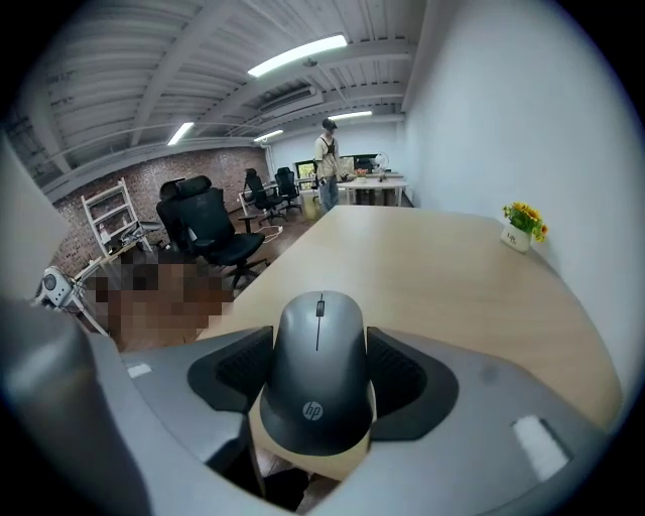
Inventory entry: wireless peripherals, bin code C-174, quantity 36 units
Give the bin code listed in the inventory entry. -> C-174
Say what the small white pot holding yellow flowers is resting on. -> The flower pot is on the light wooden table, near the wall.
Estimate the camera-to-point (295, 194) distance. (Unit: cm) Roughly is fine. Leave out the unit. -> 393
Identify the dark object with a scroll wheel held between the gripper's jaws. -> It is an HP computer mouse.
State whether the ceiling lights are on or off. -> On
